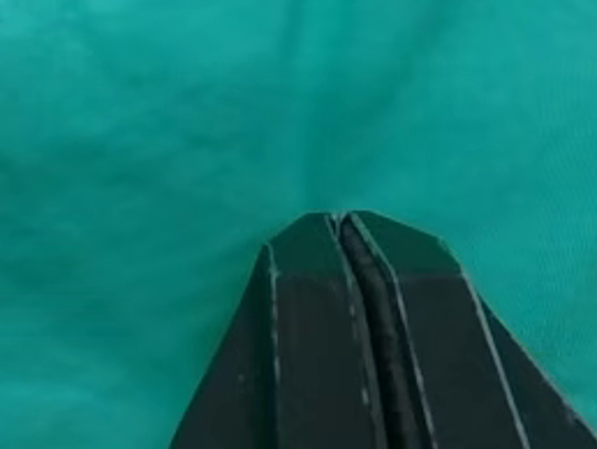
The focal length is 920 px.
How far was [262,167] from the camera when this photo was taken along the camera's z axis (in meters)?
0.094

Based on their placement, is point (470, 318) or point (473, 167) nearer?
point (470, 318)

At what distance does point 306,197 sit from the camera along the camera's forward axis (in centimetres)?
9.5

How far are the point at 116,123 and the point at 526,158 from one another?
45 millimetres

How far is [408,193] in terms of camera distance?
9.9 cm

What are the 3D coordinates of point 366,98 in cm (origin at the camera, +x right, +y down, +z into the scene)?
(0.7, -1.4, 9.9)

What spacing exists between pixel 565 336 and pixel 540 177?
0.058 ft

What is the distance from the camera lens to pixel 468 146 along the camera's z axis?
3.99 inches

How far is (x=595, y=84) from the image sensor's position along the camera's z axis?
0.341 ft

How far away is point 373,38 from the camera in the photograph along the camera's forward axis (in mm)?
100

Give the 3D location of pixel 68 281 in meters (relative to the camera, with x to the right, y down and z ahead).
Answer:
(-0.022, 0.005, 0.088)

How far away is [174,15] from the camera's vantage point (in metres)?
0.093

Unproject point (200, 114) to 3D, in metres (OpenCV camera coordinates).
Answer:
(-0.010, -0.011, 0.092)

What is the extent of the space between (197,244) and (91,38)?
0.077 feet

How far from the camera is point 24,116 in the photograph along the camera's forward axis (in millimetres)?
87

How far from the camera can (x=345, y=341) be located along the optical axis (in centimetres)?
6.9

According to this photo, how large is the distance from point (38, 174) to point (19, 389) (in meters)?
0.020
